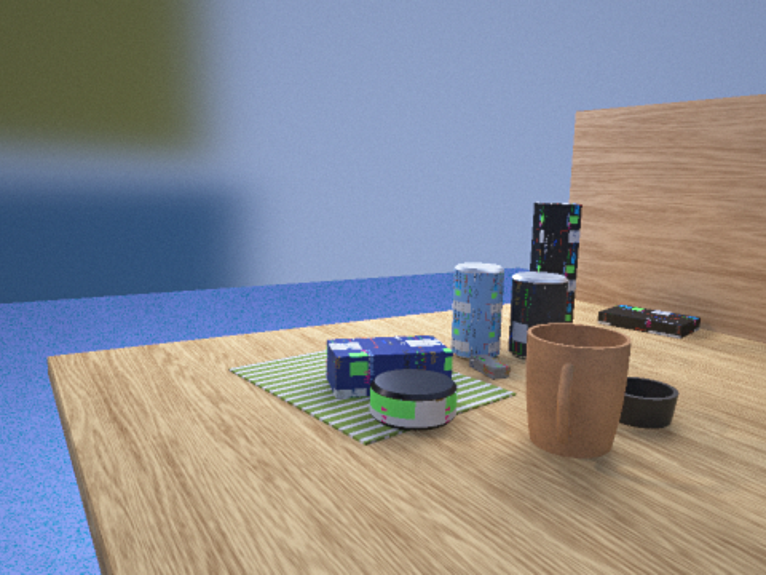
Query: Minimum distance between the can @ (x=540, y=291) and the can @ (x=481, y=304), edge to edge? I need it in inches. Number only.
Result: 0.6
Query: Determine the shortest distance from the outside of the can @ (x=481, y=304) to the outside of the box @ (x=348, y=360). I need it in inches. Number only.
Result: 2.9
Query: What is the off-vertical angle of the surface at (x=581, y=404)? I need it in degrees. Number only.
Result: 4
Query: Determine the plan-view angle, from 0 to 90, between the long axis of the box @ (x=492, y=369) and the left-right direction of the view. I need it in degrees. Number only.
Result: 67
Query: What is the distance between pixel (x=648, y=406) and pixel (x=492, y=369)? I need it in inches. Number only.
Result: 7.7
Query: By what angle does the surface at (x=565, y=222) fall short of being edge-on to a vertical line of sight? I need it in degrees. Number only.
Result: 0
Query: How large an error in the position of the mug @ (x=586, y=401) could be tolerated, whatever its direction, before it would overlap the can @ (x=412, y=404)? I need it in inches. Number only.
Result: 2.6
